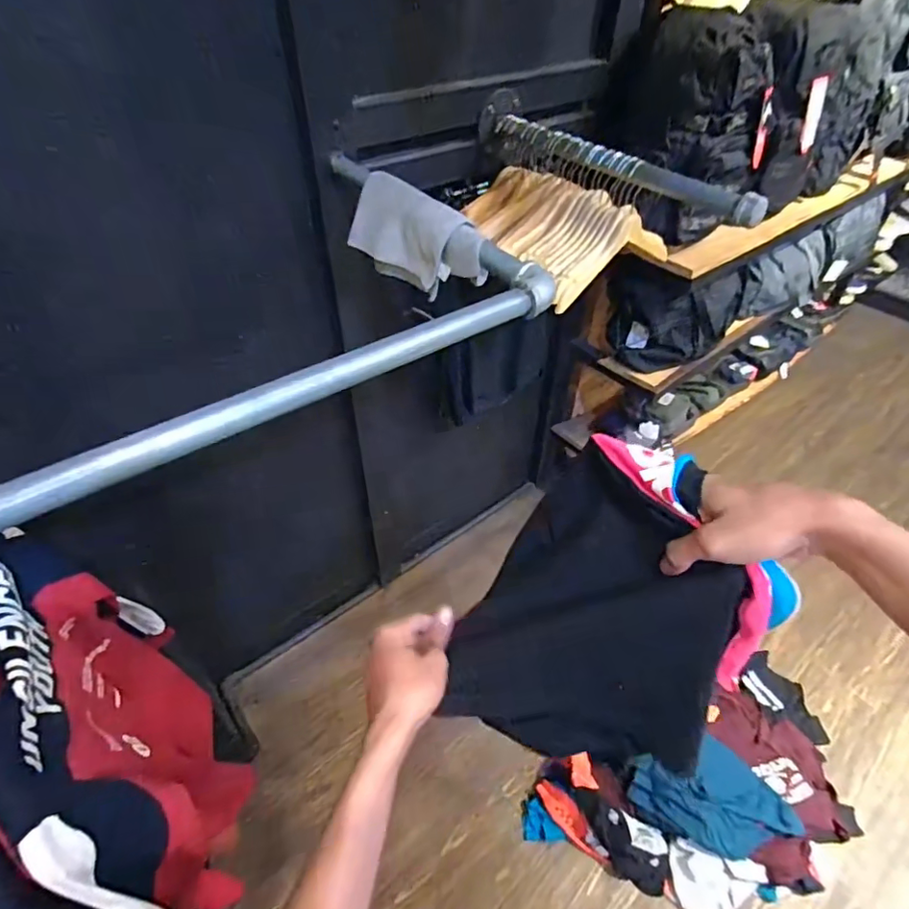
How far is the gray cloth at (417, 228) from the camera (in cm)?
72.5
